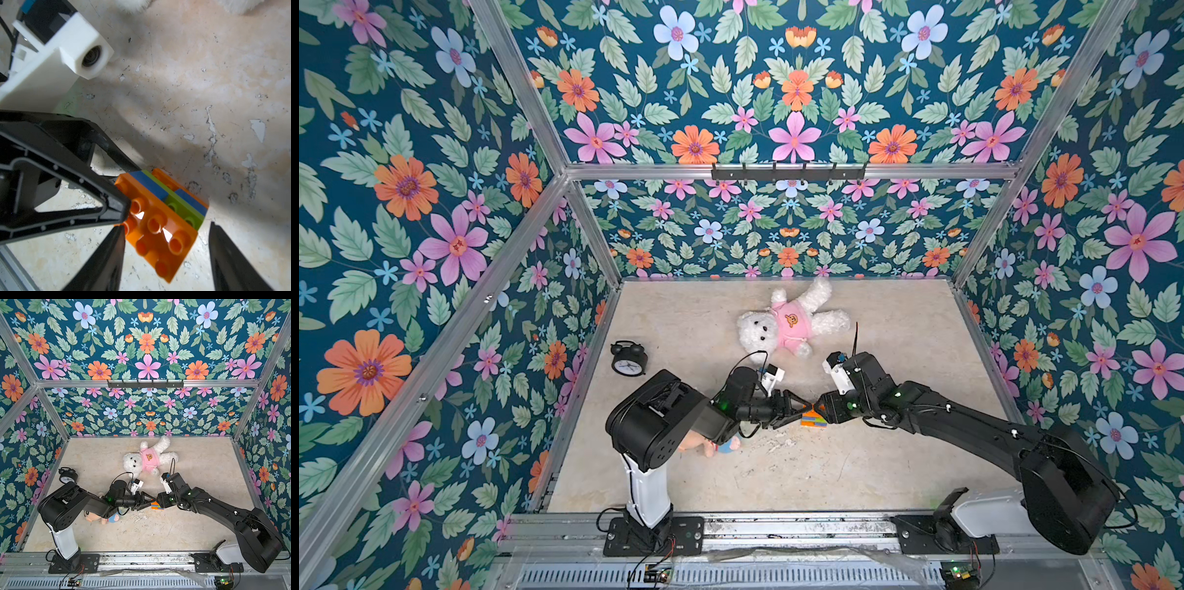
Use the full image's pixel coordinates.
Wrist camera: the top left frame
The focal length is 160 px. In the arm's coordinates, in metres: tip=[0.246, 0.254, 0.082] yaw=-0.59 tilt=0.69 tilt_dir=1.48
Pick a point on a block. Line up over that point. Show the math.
Block: pixel (161, 213)
Spot straight below the gripper: (163, 233)
Error right in the image: about -0.001 m
Error up in the image: about 0.010 m
Image right, in the arm's axes = (cos(yaw), sin(yaw)) = (cos(-0.59), sin(-0.59)) = (0.831, -0.556)
Image up, in the arm's axes = (-sin(yaw), cos(yaw)) = (0.556, 0.831)
Move = error right * image right + error up * image up = -0.001 * (0.831, -0.556) + 0.010 * (0.556, 0.831) = (0.005, 0.009) m
Goal = tip + move = (0.246, 0.254) + (0.005, 0.009) = (0.251, 0.263) m
Distance to move = sqrt(0.005^2 + 0.009^2) = 0.010 m
Lined up before moving (within 0.02 m)? 0.010 < 0.02, so yes
